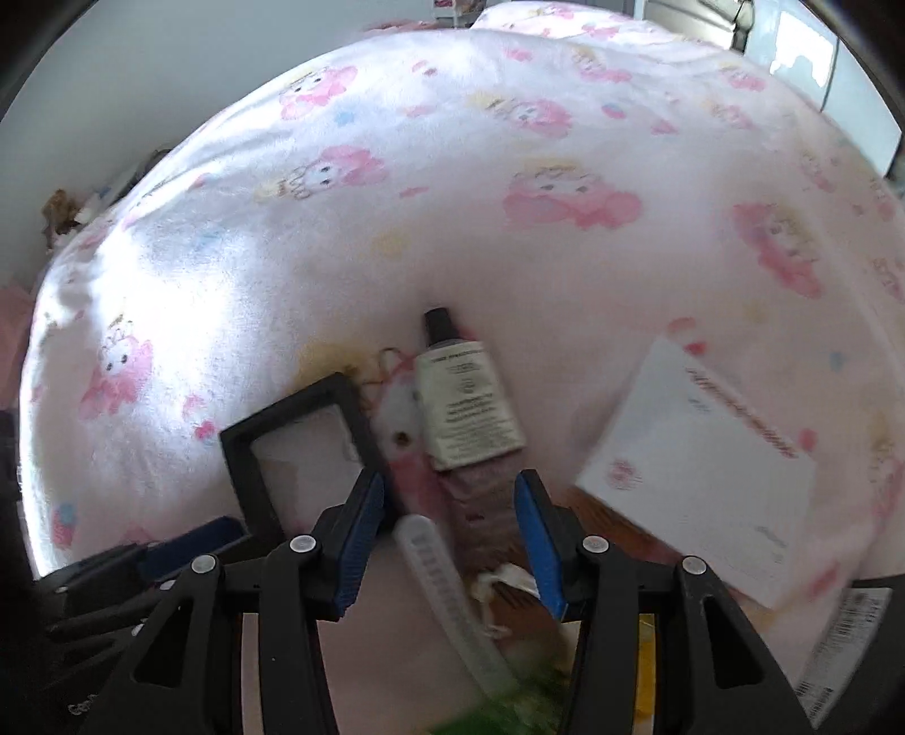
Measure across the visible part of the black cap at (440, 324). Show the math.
Real size: about 1.6 cm
Edge pixels: (436, 307), (445, 341)
Size in pixels = sqrt((445 - 436)^2 + (341 - 307)^2) = 35 px
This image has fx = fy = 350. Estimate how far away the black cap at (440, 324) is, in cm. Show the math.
Depth = focal length * real size / size in pixels = 350 * 1.6 / 35 = 16.0 cm
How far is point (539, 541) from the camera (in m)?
0.086
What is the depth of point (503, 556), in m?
0.125
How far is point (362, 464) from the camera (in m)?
0.138
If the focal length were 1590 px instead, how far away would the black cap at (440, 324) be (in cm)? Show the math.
Depth = focal length * real size / size in pixels = 1590 * 1.6 / 35 = 72.7 cm
